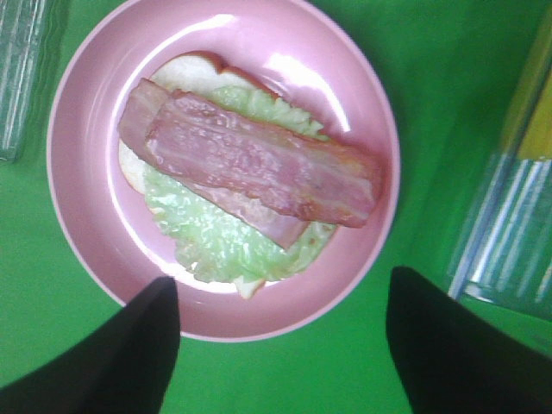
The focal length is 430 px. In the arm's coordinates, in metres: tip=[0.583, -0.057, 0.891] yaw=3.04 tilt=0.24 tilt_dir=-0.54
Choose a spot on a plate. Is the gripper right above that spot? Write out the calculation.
Plate: at (285, 42)
Where the gripper would land: (320, 191)
Offset right in the picture ≈ -0.026 m
Offset up in the picture ≈ 0.080 m
Picture right, in the arm's axes = (cos(yaw), sin(yaw)) = (cos(3.04), sin(3.04)) = (-0.995, 0.101)
Picture up, in the arm's axes = (-sin(yaw), cos(yaw)) = (-0.101, -0.995)
Move = offset right × picture right + offset up × picture up = -0.026 × (-0.995, 0.101) + 0.080 × (-0.101, -0.995) = (0.018, -0.082) m
Goal = tip + move = (0.583, -0.057) + (0.018, -0.082) = (0.601, -0.139) m
Distance to move = √(0.018² + (-0.082)²) = 0.084 m
Lined up (within 0.02 m)? 0.084 ≥ 0.02, so no
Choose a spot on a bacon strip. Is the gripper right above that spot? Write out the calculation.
Bacon strip: at (307, 178)
Where the gripper would land: (320, 191)
Offset right in the picture ≈ -0.008 m
Offset up in the picture ≈ 0.007 m
Picture right, in the arm's axes = (cos(yaw), sin(yaw)) = (cos(3.04), sin(3.04)) = (-0.995, 0.101)
Picture up, in the arm's axes = (-sin(yaw), cos(yaw)) = (-0.101, -0.995)
Move = offset right × picture right + offset up × picture up = -0.008 × (-0.995, 0.101) + 0.007 × (-0.101, -0.995) = (0.007, -0.008) m
Goal = tip + move = (0.583, -0.057) + (0.007, -0.008) = (0.590, -0.065) m
Distance to move = √(0.007² + (-0.008)²) = 0.011 m
Lined up (within 0.02 m)? 0.011 < 0.02, so yes
